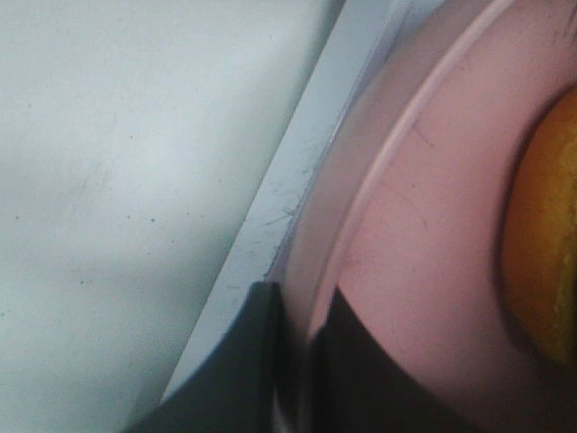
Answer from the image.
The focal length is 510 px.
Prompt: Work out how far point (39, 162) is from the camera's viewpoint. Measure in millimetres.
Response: 174mm

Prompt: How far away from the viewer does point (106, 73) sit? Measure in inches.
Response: 7.0in

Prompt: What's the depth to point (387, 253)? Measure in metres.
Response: 0.119m

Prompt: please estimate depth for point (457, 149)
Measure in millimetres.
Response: 120mm

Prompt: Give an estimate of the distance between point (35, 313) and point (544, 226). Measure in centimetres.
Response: 16.9cm

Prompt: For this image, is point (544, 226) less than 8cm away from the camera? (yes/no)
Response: no

